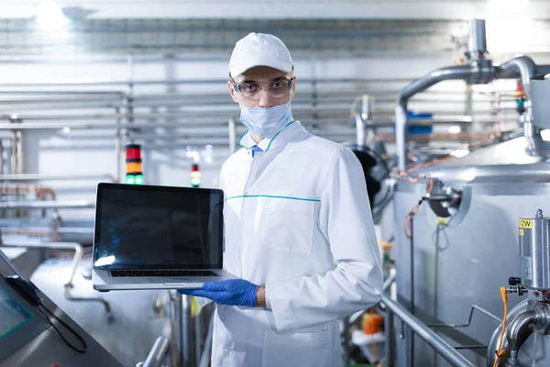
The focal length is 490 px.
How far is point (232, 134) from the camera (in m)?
3.902
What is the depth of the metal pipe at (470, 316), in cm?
152.8
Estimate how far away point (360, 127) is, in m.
3.352
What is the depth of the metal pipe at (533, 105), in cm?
160.1
